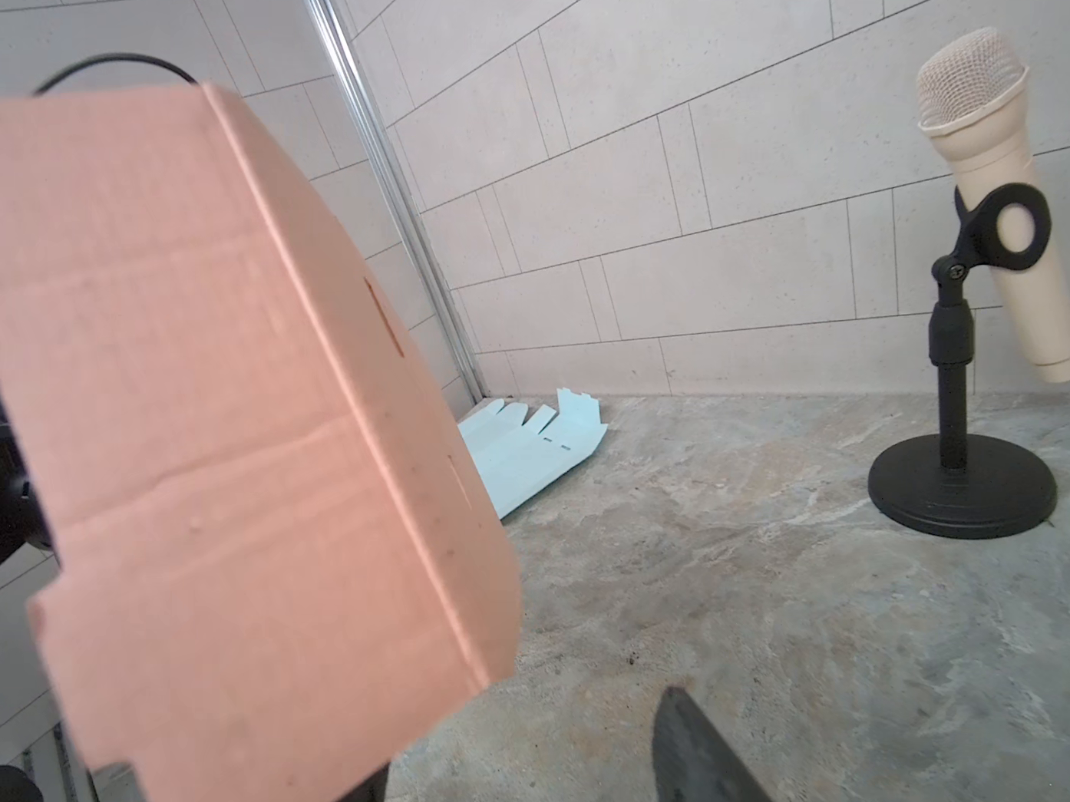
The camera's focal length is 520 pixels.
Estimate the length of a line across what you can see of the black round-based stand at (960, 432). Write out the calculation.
Actual size ≈ 19.7 cm
Edge pixels: (955, 244), (963, 538)
Apparent size = √((963 - 955)² + (538 - 244)²) = 294 px
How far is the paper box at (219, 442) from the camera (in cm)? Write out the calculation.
Actual size ≈ 9.5 cm
Edge pixels: (96, 93), (343, 792)
Apparent size = √((343 - 96)² + (792 - 93)²) = 741 px
Depth = focal length · actual size / apparent size = 520 · 9.5 / 741 = 6.7 cm
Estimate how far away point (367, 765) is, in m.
0.06
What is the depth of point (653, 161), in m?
0.62
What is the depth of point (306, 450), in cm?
7.1
